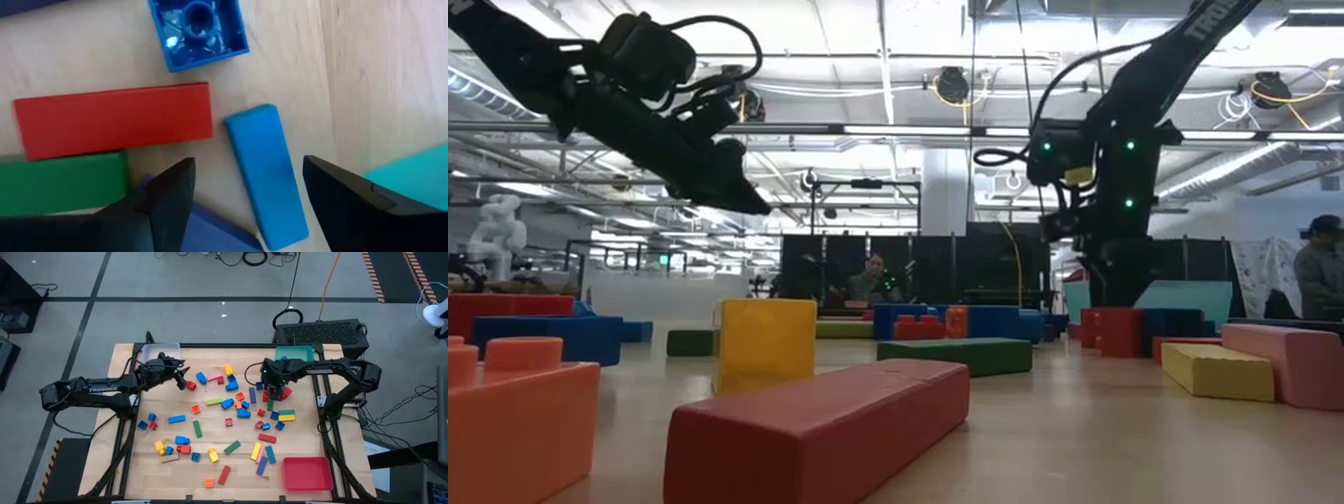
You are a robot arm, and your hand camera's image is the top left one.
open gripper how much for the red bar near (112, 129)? 24 mm
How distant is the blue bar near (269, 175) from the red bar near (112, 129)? 73 mm
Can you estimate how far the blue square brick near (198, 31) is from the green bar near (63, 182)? 83 mm
